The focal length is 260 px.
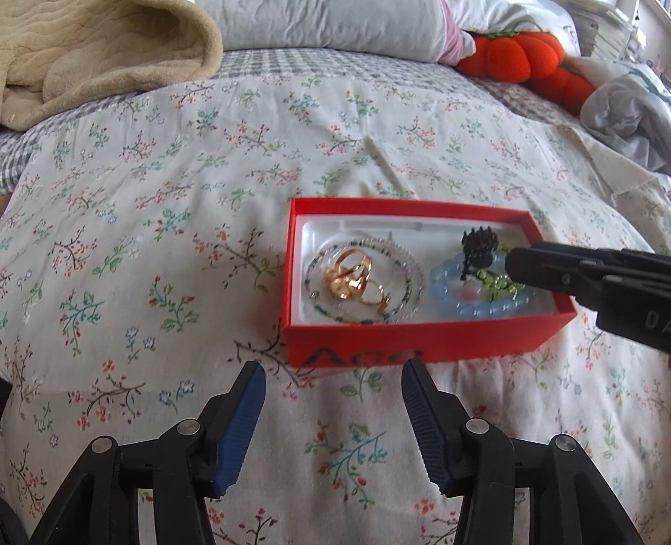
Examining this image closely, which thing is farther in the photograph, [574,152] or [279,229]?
[574,152]

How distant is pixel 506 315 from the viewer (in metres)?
0.166

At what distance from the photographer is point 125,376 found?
0.515 feet

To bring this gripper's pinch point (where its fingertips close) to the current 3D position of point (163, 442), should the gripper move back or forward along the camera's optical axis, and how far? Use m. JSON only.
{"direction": "back", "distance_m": 0.067}

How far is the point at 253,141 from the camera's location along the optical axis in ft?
1.149

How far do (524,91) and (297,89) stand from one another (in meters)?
0.634

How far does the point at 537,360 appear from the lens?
0.190 metres

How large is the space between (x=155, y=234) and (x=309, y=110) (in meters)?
0.250

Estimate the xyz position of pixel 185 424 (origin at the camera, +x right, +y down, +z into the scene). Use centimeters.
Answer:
(-4.1, 3.9, 7.1)

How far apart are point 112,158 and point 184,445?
0.435 metres

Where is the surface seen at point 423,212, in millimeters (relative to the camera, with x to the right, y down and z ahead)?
(60, -48, 204)

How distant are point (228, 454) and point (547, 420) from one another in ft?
0.671

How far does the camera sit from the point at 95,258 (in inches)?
8.08

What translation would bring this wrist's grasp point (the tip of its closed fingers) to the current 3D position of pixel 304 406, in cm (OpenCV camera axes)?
(-1.8, 3.9, 4.1)

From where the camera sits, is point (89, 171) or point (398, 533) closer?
point (398, 533)

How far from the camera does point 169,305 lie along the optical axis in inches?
7.69

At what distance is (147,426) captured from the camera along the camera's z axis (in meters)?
0.143

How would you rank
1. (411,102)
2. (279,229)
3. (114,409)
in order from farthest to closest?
(411,102), (279,229), (114,409)

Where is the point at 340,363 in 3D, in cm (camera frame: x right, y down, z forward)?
(0.3, 4.9, 18.2)

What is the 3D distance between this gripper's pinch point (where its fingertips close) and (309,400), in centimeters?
5.8

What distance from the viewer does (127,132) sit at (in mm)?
327

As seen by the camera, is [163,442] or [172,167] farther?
[172,167]

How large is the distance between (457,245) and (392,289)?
0.205ft

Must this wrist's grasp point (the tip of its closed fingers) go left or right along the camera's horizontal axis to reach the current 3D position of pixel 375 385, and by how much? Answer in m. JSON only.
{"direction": "right", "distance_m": 0.024}

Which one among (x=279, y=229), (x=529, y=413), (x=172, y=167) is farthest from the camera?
(x=172, y=167)

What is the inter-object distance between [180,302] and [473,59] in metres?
0.846

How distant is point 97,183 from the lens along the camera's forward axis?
0.278 m
